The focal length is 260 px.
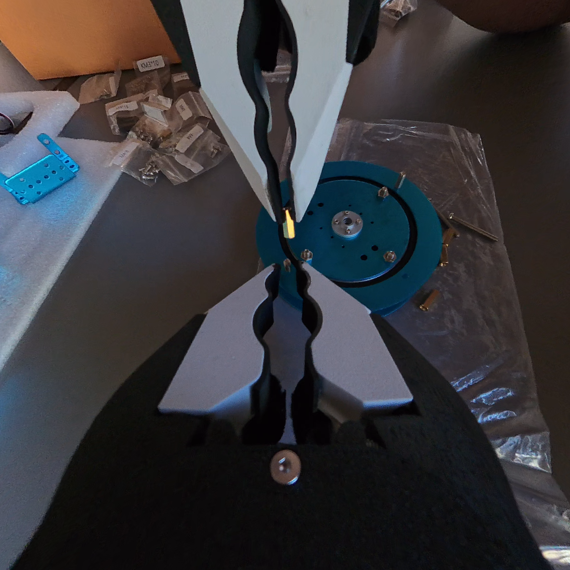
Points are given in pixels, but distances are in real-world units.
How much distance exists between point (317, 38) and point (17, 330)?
9.82 inches

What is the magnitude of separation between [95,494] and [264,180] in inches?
4.59

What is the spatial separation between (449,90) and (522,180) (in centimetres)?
12.5

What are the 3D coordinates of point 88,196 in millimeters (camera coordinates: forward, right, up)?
(230, -172, 78)

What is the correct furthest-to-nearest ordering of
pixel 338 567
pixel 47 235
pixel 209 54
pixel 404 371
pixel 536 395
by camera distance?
pixel 47 235, pixel 536 395, pixel 209 54, pixel 404 371, pixel 338 567

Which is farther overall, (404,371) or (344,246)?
(344,246)

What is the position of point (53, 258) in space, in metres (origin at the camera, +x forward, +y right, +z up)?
(0.205, -0.180, 0.021)

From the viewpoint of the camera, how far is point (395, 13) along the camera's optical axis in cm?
31.3

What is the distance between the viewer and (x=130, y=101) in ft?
0.923

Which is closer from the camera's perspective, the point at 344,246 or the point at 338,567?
the point at 338,567

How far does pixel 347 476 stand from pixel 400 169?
0.233 m

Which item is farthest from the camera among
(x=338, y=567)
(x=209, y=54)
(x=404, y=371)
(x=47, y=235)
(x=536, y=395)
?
(x=47, y=235)

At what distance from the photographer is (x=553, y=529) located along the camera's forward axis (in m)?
0.116

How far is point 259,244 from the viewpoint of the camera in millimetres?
169

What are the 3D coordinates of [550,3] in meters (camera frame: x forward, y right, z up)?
(0.240, 0.253, 0.269)

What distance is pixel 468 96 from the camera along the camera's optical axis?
0.248 meters

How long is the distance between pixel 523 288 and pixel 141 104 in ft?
1.191

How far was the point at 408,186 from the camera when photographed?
0.178 metres

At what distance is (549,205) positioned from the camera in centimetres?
19.0

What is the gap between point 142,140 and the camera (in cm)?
25.4

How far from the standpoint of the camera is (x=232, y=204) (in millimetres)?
218

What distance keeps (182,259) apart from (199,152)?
0.113 meters

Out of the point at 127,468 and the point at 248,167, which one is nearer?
the point at 127,468
